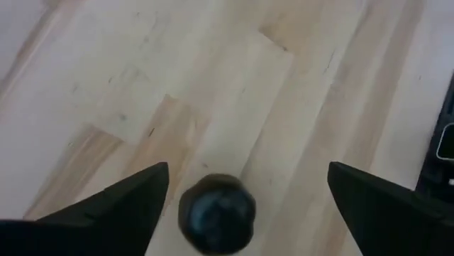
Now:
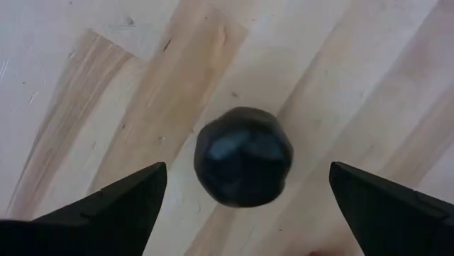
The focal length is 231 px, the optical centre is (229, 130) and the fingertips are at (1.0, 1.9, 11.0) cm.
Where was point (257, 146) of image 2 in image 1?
[229, 200]
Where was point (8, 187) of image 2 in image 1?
out of view
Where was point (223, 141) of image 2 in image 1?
[203, 199]
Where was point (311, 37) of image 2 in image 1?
[255, 120]
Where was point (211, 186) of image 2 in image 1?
[195, 239]
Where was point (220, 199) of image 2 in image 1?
[203, 250]
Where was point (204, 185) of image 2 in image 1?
[189, 240]
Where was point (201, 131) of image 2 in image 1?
[183, 195]
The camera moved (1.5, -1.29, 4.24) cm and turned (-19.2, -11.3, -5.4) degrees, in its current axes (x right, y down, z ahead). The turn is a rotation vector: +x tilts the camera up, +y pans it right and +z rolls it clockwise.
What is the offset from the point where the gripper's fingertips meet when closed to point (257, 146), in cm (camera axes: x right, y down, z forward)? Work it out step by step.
Same point in image 1: (229, 200)
Lens distortion: small
With the camera's turn undone = (229, 200) rotated by (19.2, 11.3, 5.4) degrees = (272, 123)
Parallax in y = 123 - 146 = -23 px
Pixels from centre = 123 - 130 = -7 px
Depth = (focal length * move down - pixels from centre * move ahead) / parallax = (231 * (-1.29) - (-7) * 4.24) / (-23) = (-297.99 - (-29.68)) / (-23) = -268.31 / (-23) = 11.7 cm
Right of the camera = (x - centre x) * depth / focal length = (257 - 229) * 11.7 / 231 = 1.4 cm
Down from the camera = (y - centre y) * depth / focal length = (146 - 130) * 11.7 / 231 = 0.8 cm
Offset = (right, down, depth) - fingertips = (1.4, 0.8, 11.7) - (1.0, 1.9, 11.0) = (0.4, -1.1, 0.7) cm
Would closing now pinch that exact spot? maybe
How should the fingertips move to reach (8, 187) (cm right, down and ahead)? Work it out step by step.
Same point in image 1: out of view, so can't triangulate
Depth: about 16.2 cm
Right of the camera: about -15.7 cm
Down from the camera: about 4.1 cm
Offset = (right, down, depth) - fingertips = (-15.7, 4.1, 16.2) - (1.0, 1.9, 11.0) = (-16.7, 2.2, 5.2) cm
Would closing now pinch that exact spot? no
